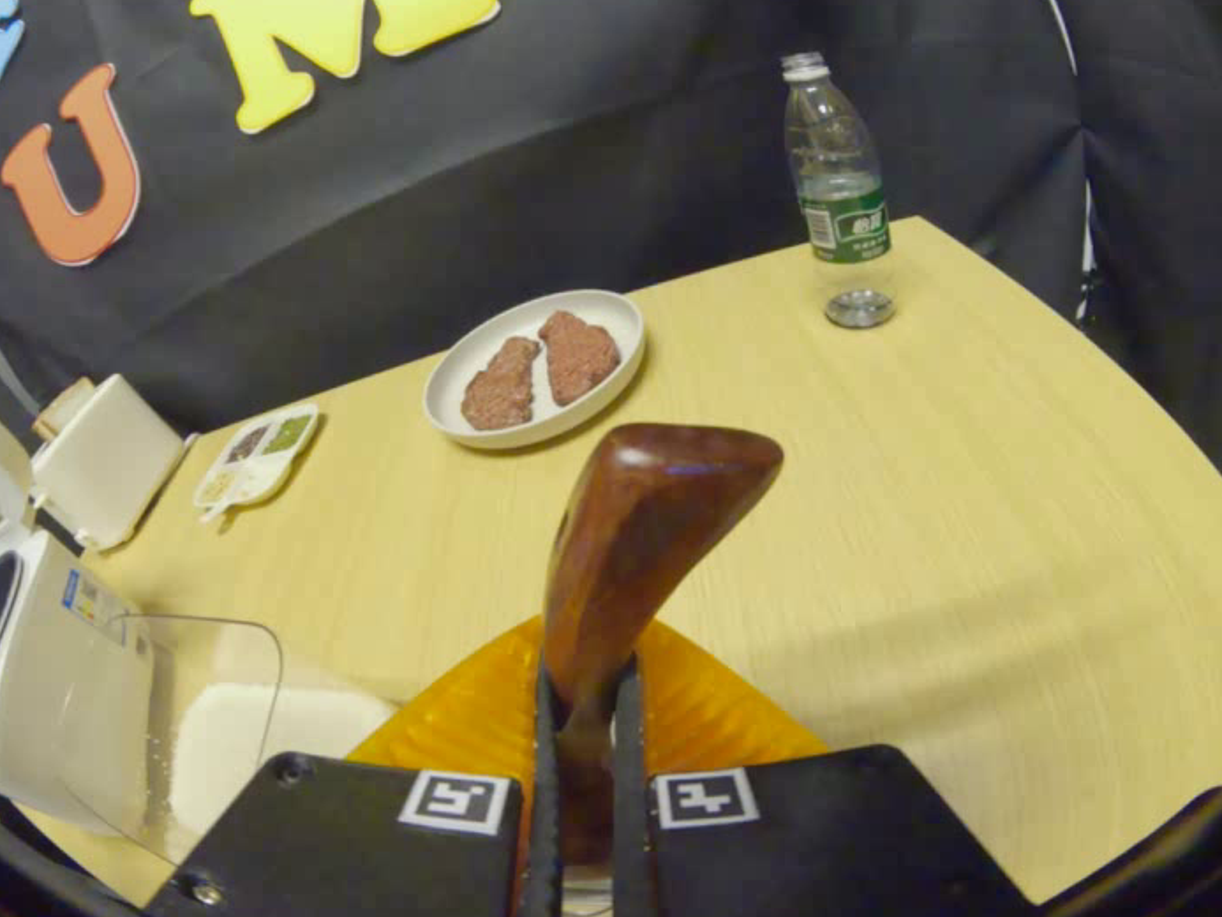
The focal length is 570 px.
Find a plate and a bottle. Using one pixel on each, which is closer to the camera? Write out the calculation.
Plate: pixel (593, 304), depth ≈ 50.5 cm
Bottle: pixel (827, 136), depth ≈ 29.9 cm
Depths: 29.9 < 50.5
Closer to the camera: bottle
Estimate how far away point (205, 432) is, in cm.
77.5
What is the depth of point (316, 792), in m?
0.06
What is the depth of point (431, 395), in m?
0.48
